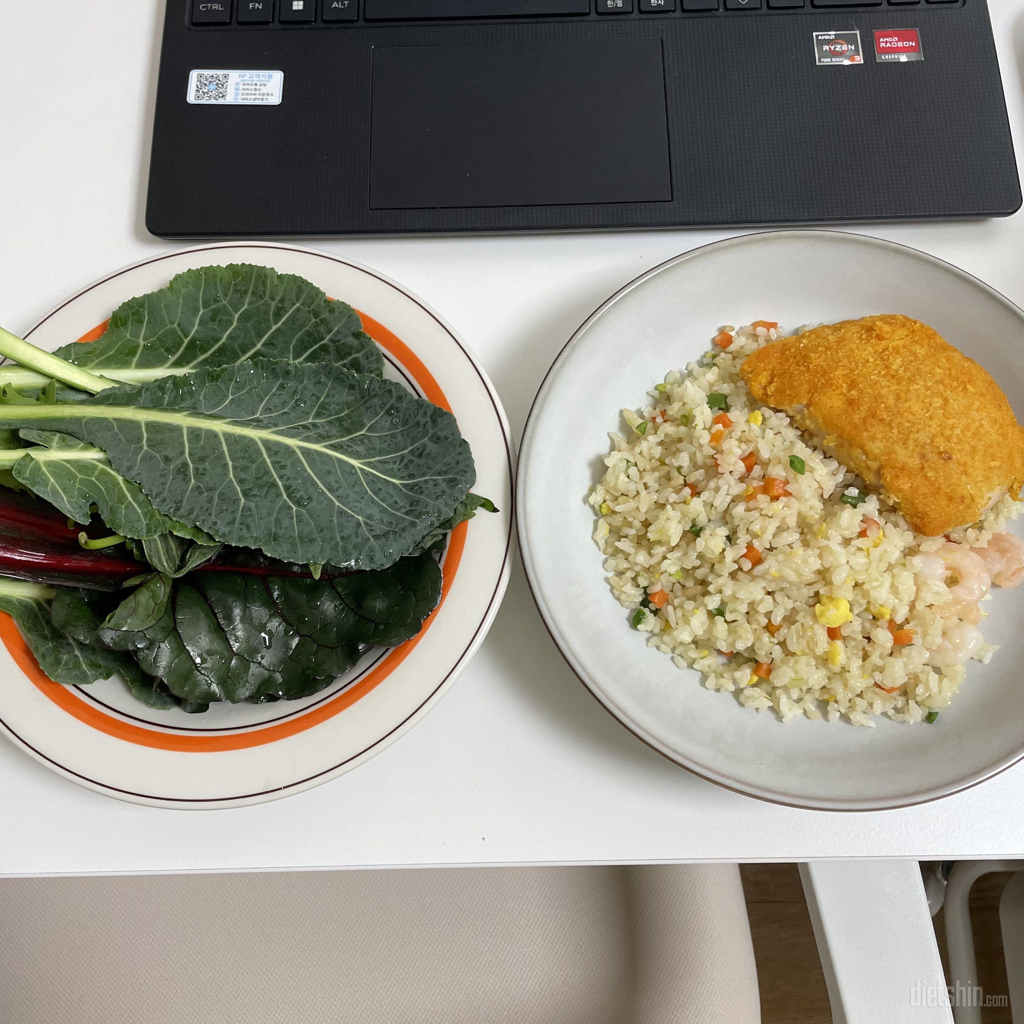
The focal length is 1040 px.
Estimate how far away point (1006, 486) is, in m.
0.393
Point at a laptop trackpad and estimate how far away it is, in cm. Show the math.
Position in the image: (519, 125)
Edges: (372, 129), (665, 119)
Size in the image = √((665 − 372)² + (129 − 119)²) = 293 px
True size ≈ 12.6 cm
Distance = focal length × true size ÷ size in the image = 1040 × 12.6 ÷ 293 = 44.7 cm
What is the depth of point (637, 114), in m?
0.448
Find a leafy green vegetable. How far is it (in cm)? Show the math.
Position in the image: (267, 628)
Edges: (104, 643), (436, 603)
Size in the image = √((436 − 104)² + (643 − 603)²) = 334 px
True size ≈ 11.9 cm
Distance = focal length × true size ÷ size in the image = 1040 × 11.9 ÷ 334 = 37.1 cm
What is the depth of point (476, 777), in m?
0.400
